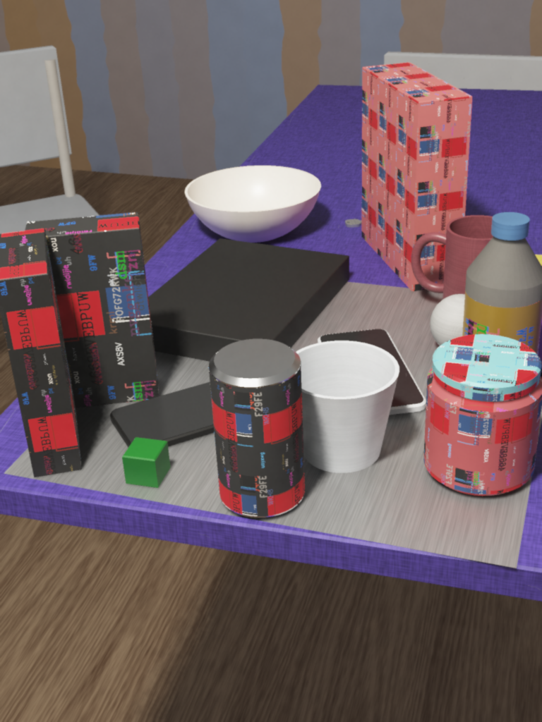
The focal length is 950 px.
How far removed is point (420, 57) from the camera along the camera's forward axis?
84.69 inches

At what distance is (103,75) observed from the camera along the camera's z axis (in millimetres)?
3984

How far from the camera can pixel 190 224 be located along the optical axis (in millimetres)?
1245

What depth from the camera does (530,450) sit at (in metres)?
0.716

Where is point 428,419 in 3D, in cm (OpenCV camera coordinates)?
(12.0, 4.5, 73.0)

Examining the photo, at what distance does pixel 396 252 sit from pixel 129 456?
45.6 centimetres

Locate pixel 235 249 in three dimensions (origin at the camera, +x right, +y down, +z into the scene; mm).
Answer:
(-41, -128, 1089)

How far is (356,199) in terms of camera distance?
1301 millimetres

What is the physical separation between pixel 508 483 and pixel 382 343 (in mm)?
246

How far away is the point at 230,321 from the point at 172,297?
0.282ft

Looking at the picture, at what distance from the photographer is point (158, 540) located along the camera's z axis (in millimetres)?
2030

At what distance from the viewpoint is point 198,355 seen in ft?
3.044

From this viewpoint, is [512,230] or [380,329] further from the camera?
[380,329]

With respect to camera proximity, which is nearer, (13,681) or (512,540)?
(512,540)

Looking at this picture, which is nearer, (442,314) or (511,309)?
(511,309)

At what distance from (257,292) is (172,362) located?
0.124 meters

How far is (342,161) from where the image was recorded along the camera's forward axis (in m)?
1.444
